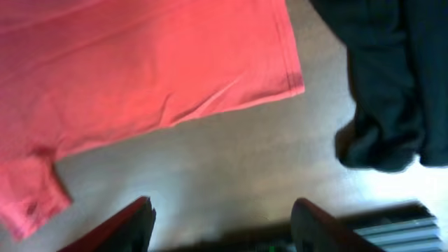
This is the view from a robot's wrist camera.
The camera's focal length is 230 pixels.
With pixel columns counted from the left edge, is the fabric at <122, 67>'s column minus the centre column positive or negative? negative
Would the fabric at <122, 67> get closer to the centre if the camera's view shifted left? yes
